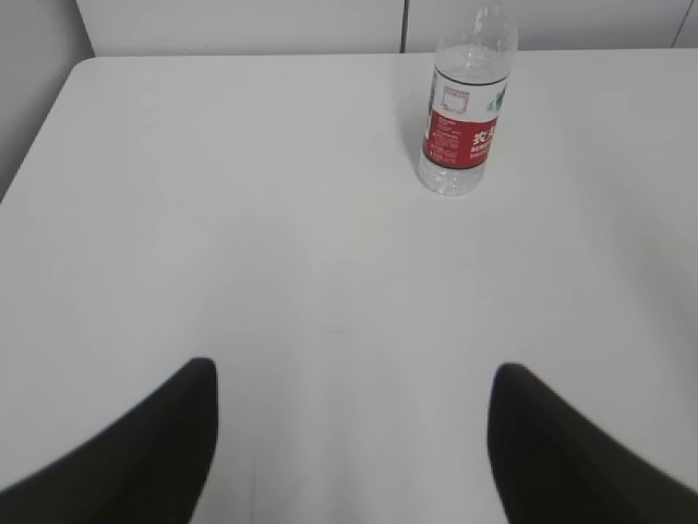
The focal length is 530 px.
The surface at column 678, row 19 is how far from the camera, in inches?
Depth: 28.7 inches.

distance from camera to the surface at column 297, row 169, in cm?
I'd say 53.5 centimetres.

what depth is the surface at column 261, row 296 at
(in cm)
It's about 42.4 centimetres away.

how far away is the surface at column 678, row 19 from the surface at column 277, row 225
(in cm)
Looks like 63.5 centimetres.

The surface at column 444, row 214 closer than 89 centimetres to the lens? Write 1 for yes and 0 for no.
1

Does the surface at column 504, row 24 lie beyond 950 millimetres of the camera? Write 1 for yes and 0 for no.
0

